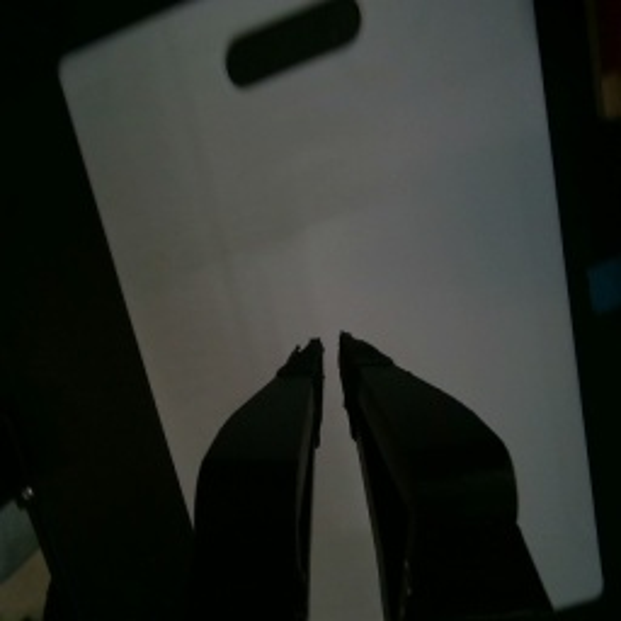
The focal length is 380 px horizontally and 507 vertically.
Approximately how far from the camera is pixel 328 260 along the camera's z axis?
24.5 centimetres

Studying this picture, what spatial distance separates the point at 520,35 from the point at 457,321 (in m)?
0.137

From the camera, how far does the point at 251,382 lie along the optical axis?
0.253m

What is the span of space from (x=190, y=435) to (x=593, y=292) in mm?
277

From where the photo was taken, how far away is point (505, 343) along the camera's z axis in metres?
0.252

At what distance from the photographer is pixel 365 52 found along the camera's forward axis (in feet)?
0.759

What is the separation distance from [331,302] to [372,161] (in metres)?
0.071

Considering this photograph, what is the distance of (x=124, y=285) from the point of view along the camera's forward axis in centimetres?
24.5

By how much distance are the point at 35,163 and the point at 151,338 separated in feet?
0.354

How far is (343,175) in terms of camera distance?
23.9 centimetres

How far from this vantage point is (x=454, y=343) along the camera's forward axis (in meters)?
0.252

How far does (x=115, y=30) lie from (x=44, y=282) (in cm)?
12.7

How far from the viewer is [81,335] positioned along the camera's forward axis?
24.8 cm

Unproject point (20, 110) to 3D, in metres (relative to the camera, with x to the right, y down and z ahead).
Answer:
(-0.180, -0.092, 0.233)

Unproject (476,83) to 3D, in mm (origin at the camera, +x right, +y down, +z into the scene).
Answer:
(102, -104, 234)

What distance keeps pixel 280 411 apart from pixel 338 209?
0.166 metres

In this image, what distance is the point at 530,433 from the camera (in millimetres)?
259

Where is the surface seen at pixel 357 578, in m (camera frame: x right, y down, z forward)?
(0.032, 0.144, 0.270)
